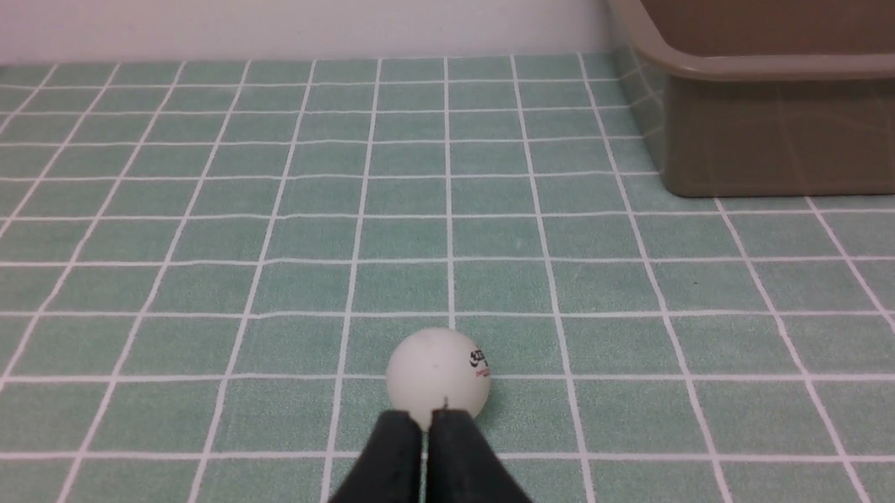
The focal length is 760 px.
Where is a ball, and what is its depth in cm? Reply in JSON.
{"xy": [439, 366], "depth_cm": 26.9}
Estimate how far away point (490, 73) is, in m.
0.514
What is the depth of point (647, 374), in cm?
30.2
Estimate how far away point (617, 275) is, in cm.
34.9
